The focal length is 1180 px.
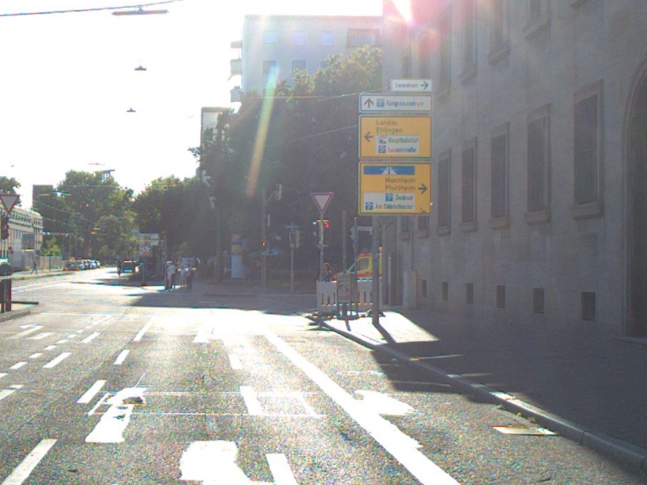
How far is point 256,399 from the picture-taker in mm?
13676

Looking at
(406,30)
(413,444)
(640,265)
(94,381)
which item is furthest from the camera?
(406,30)

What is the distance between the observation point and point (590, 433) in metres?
11.2

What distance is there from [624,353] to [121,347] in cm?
911

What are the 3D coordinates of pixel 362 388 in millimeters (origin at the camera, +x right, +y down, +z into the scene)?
(497, 1782, 15048)

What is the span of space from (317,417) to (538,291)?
15.9 metres

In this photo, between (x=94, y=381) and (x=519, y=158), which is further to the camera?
(x=519, y=158)

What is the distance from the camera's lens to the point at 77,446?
9.84 meters

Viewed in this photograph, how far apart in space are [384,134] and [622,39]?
36.7 feet

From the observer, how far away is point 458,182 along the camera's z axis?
3504cm

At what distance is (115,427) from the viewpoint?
10990 millimetres

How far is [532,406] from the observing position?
13.2 metres

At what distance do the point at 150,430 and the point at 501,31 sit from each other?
22.0m

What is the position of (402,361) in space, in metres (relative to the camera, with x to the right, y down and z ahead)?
(1.33, 1.92, 19.88)

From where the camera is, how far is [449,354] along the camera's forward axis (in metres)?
20.0

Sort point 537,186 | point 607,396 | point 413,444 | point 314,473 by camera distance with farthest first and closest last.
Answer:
point 537,186
point 607,396
point 413,444
point 314,473

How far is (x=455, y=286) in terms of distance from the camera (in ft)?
116

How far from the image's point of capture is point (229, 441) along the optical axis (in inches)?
407

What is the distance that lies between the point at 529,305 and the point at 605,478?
1886 centimetres

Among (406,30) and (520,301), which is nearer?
(520,301)

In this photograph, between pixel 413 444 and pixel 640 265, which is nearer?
pixel 413 444

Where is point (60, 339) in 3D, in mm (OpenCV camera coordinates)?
(-5384, 1886, 23776)

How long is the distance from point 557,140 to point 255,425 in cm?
1583
